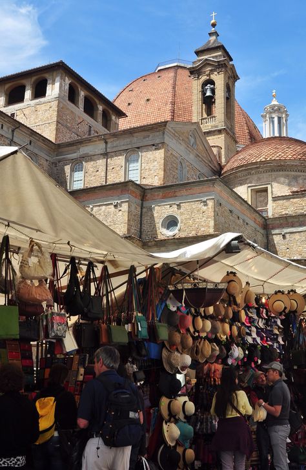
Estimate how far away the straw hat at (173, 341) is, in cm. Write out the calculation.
Endpoints: (172, 330), (172, 351)
True size ≈ 24.8 cm
Apparent size = 351 - 330 = 21 px
Focal length ≈ 520 px
Depth = focal length × true size / apparent size = 520 × 24.8 / 21 = 614.1 cm
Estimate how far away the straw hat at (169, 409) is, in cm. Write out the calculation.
Endpoints: (167, 397), (167, 421)
True size ≈ 26.4 cm
Apparent size = 421 - 397 = 24 px
Depth = focal length × true size / apparent size = 520 × 26.4 / 24 = 572.0 cm
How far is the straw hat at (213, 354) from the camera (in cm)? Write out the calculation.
Endpoints: (215, 343), (210, 362)
True size ≈ 25.7 cm
Apparent size = √((215 - 210)² + (362 - 343)²) = 20 px
Depth = focal length × true size / apparent size = 520 × 25.7 / 20 = 668.2 cm
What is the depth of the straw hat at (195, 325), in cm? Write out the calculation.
Endpoints: (198, 315), (194, 335)
True size ≈ 25.1 cm
Apparent size = √((198 - 194)² + (335 - 315)²) = 20 px
Depth = focal length × true size / apparent size = 520 × 25.1 / 20 = 652.6 cm
